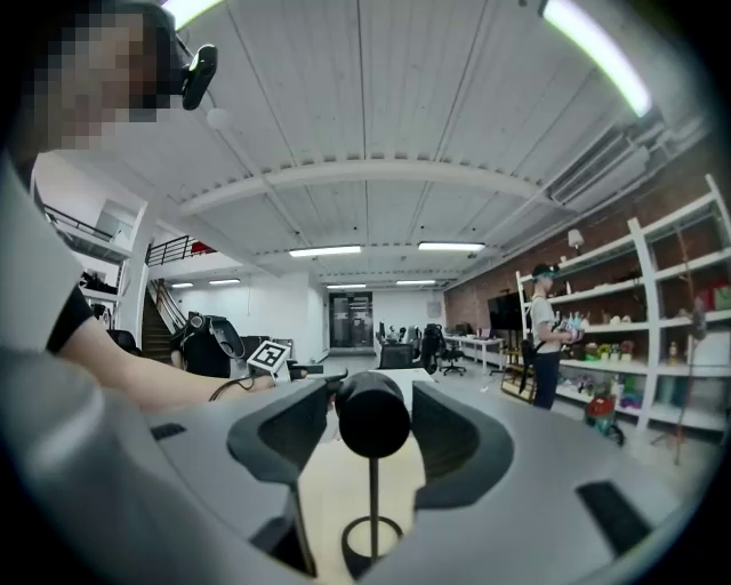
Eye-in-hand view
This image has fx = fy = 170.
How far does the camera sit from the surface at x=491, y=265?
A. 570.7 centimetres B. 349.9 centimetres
B
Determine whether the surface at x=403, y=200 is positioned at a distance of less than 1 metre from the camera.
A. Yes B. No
B
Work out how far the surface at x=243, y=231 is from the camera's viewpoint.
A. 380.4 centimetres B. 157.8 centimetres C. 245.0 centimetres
C
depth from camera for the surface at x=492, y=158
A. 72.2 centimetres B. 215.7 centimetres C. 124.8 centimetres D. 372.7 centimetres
C
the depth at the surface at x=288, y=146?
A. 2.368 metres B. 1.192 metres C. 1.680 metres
B
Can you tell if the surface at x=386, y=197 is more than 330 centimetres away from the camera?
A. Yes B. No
B
